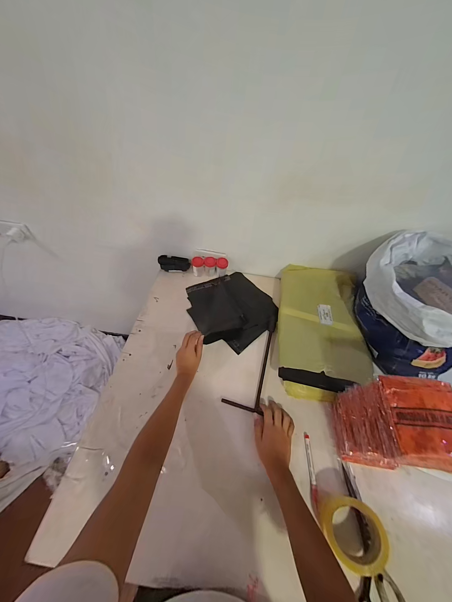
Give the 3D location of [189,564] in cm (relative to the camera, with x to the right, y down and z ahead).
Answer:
(-6.8, 49.2, 40.8)

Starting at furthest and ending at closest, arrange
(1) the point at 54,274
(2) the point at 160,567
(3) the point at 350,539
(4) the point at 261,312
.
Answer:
(1) the point at 54,274, (4) the point at 261,312, (3) the point at 350,539, (2) the point at 160,567

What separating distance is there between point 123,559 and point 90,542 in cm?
4.2

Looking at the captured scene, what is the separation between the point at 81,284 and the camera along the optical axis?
4.962 feet

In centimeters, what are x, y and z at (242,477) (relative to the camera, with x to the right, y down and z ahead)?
(3.6, 39.3, 48.6)

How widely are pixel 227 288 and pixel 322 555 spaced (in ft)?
2.12

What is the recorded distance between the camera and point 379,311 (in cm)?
55.9

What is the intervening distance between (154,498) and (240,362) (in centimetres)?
35.2

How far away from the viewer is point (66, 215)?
1.27m

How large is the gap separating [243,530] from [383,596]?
0.26 metres

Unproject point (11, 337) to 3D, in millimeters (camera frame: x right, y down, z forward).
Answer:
(-1368, 233, 1396)

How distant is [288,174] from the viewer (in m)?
0.66

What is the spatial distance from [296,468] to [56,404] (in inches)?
49.82

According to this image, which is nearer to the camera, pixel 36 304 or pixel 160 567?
pixel 160 567

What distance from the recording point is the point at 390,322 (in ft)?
1.79

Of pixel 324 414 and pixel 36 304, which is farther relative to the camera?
pixel 36 304

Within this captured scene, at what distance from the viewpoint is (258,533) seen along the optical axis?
430mm

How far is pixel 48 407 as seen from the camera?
1.13m

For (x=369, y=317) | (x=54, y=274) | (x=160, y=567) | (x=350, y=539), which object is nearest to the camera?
(x=160, y=567)

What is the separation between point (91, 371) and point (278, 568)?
50.69 inches

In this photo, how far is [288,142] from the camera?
62.6 cm

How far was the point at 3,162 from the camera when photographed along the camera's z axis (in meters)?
1.00

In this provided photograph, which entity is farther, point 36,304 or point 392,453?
point 36,304
